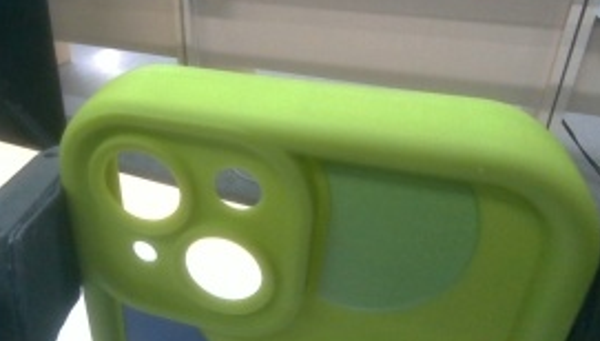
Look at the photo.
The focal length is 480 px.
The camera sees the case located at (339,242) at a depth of 0.06 metres.
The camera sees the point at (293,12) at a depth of 1.55 metres.
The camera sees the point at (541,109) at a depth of 1.50 metres.
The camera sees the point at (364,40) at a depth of 1.54 metres.
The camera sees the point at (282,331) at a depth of 0.07 metres.
